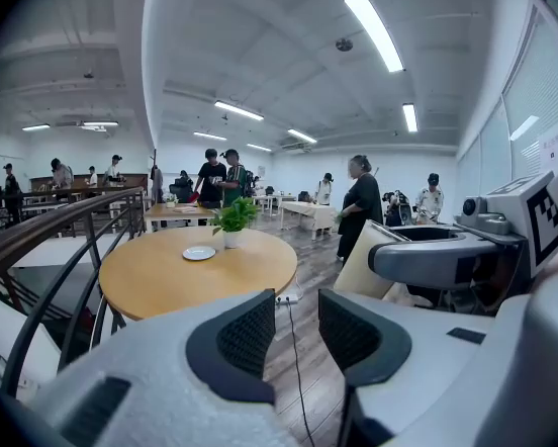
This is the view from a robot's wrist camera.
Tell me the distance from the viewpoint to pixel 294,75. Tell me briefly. About 8 ft.
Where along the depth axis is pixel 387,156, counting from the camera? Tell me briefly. 13 ft, roughly.
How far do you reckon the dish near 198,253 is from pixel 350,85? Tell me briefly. Best guess: 14 ft.
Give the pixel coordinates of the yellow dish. I can't see the yellow dish here.
